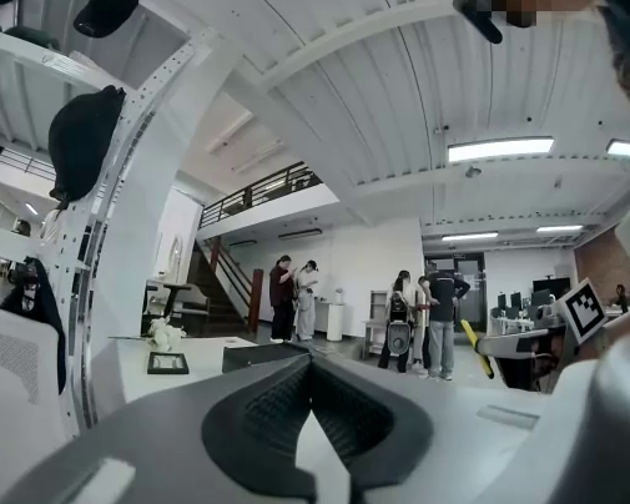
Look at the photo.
### Which has the larger depth value, point 192,161 or point 233,110?
point 192,161

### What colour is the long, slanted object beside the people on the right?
It is yellow.

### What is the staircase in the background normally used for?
Walking between floors

### What depth would a depth sensor at the camera report for point 393,203? A rough figure will do.
11 ft

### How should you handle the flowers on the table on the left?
Grip them lightly and move slowly so the petals aren't crushed.

### In the actual world, point 192,161 is how far from the box located at 256,352? A rough figure will do.
23 ft

### Depth of point 459,125 minus depth of the box located at 256,352? A rough figure will do.
4 ft

